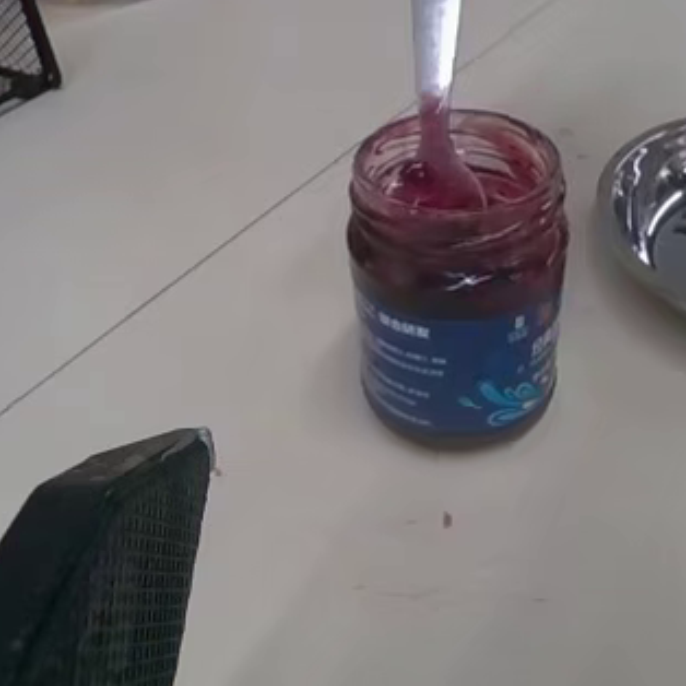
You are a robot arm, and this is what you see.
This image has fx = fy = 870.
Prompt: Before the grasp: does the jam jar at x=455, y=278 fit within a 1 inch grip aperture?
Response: No.

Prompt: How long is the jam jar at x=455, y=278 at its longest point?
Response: About 3.6 inches.

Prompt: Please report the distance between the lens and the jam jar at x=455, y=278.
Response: About 8.4 inches.

